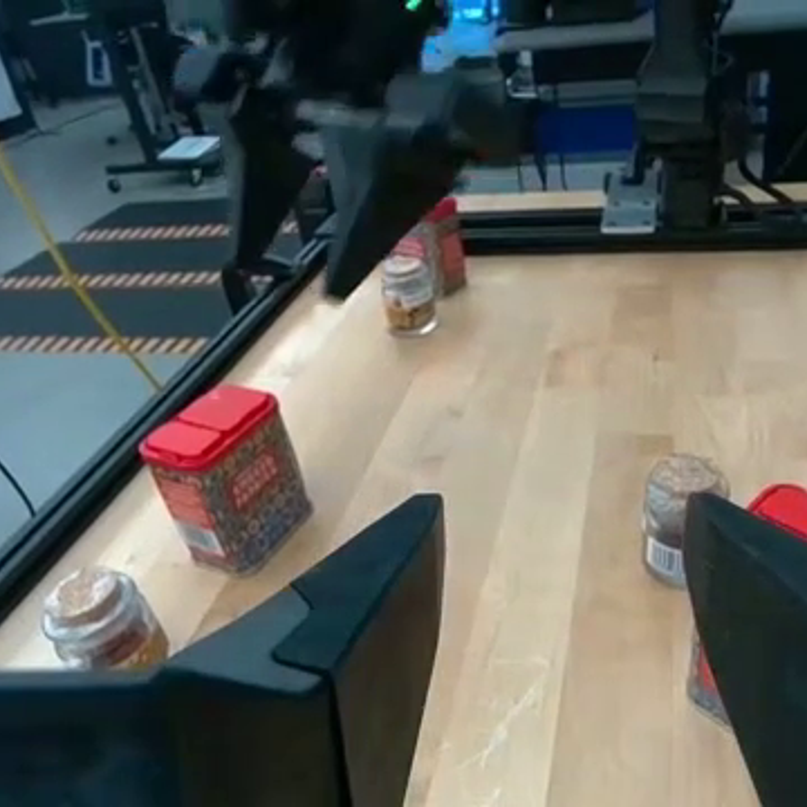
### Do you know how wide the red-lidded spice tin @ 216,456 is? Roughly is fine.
Something like 7 centimetres.

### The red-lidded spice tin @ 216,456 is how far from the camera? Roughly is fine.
Looks like 36 centimetres.

